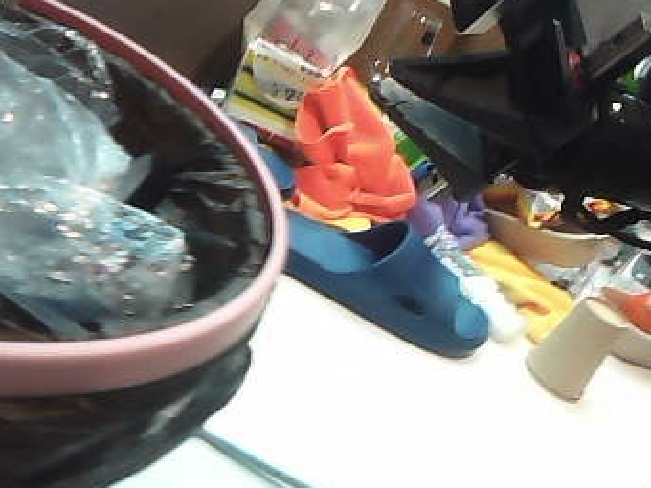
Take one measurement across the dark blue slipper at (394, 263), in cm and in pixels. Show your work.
Actual size ~ 10.0 cm
Opposite edges: (363, 317), (413, 231)
Size in the image = sqrt((413 - 363)**2 + (317 - 231)**2) = 99 px
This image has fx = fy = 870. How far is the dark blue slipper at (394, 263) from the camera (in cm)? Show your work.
Distance from the camera = focal length * actual size / size in the image = 870 * 10.0 / 99 = 87.9 cm
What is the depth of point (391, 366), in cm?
82.3
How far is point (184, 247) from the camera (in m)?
0.29
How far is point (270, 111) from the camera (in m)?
1.00
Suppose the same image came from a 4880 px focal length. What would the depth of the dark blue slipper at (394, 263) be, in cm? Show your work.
Distance from the camera = focal length * actual size / size in the image = 4880 * 10.0 / 99 = 492.9 cm
